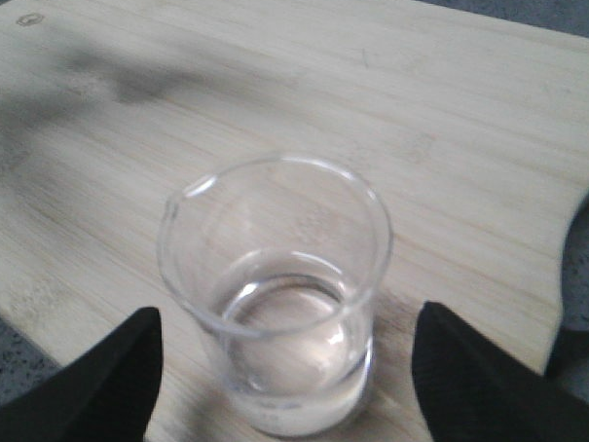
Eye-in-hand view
Q1. From the camera, how far is the spot at column 521, row 61? Round it.
A1. 24 centimeters or so.

Q2. is the spot at column 306, row 171 nearer to camera compared to the spot at column 521, row 187
Return a boolean.
A2. true

Q3. Can you tell how far the spot at column 86, row 6 is from the camera? Round it.
A3. The camera is 32 centimeters from the spot at column 86, row 6.

Q4. is the spot at column 3, row 419 nearer to camera compared to the spot at column 288, row 393
Return a boolean.
A4. true

Q5. For this image, determine the depth of the spot at column 364, row 418. Round it.
A5. 13 centimeters from the camera.

